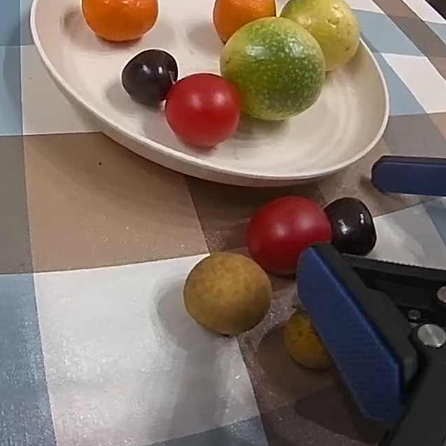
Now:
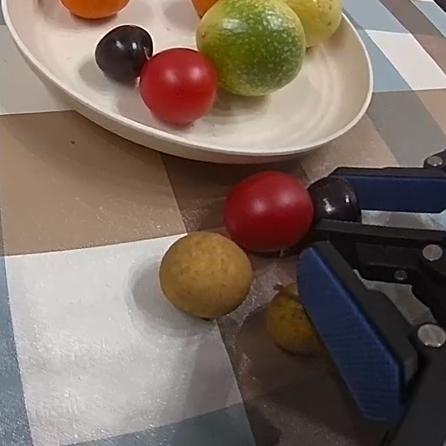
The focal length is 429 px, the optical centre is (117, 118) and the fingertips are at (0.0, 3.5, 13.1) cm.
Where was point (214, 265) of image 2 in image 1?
[237, 284]
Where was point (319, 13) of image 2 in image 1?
[338, 38]
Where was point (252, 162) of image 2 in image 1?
[273, 185]
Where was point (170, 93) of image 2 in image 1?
[194, 117]
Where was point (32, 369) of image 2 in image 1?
[59, 382]
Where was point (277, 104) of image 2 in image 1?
[297, 128]
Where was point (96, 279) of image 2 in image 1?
[121, 295]
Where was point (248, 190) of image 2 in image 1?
[270, 213]
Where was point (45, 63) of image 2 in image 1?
[73, 85]
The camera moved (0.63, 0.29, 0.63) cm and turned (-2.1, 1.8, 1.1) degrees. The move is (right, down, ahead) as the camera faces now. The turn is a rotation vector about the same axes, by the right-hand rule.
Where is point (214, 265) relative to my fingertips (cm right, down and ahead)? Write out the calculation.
Same point in image 1: (237, 284)
Lens distortion: too large to triangulate
Depth ≈ 14.0 cm
Right of the camera ≈ 3.4 cm
Down from the camera ≈ 5.1 cm
Offset = (right, down, depth) − fingertips = (3.4, 5.1, 14.0) − (0.0, 3.5, 13.1) = (3.4, 1.6, 0.9) cm
Between the fingers? maybe
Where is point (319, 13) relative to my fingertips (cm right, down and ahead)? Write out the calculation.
Same point in image 1: (338, 38)
Lens distortion: too large to triangulate
Depth ≈ 24.4 cm
Right of the camera ≈ 12.8 cm
Down from the camera ≈ -6.6 cm
Offset = (right, down, depth) − fingertips = (12.8, -6.6, 24.4) − (0.0, 3.5, 13.1) = (12.8, -10.1, 11.3) cm
Between the fingers? no
